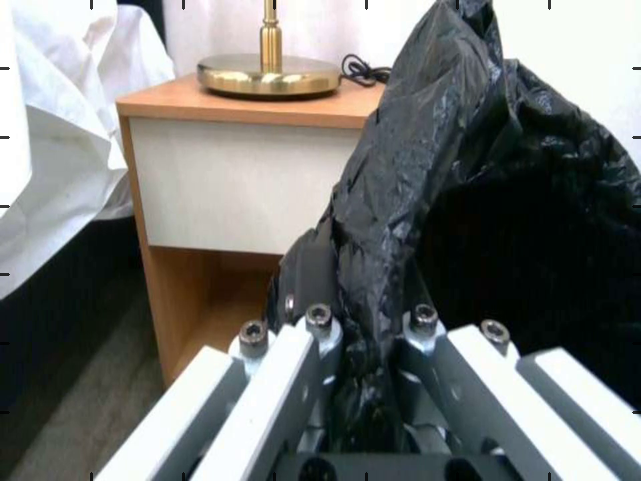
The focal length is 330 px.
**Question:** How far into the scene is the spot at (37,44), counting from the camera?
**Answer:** Along the camera's viewing axis, the spot at (37,44) is 24.5 cm out.

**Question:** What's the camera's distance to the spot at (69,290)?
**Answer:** The z-distance from the camera to the spot at (69,290) is 48.7 cm.

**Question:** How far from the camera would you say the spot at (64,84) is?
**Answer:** The distance from the camera to the spot at (64,84) comes out to 27.0 cm.

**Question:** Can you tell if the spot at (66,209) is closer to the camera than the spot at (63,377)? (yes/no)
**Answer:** yes

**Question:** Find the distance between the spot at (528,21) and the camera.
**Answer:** By my estimate, the spot at (528,21) is 70.4 cm from the camera.

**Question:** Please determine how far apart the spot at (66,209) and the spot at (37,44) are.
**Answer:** The spot at (37,44) lies at a distance from the spot at (66,209) of about 13.0 cm.

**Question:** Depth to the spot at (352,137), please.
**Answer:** From the viewpoint of this photo, the spot at (352,137) is 41.5 cm away.

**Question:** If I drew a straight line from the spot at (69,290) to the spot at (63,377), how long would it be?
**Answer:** Straight-line distance, the spot at (69,290) to the spot at (63,377): 27.6 cm.

